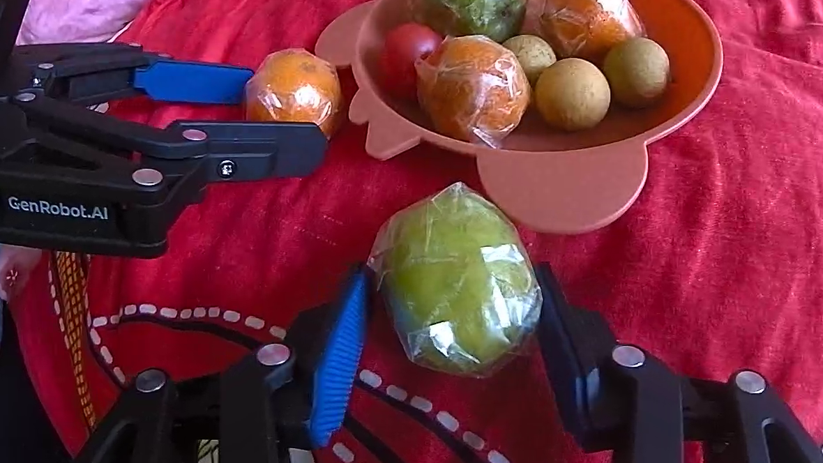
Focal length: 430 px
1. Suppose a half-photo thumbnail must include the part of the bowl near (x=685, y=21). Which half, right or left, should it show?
right
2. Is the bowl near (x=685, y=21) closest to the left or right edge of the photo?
right
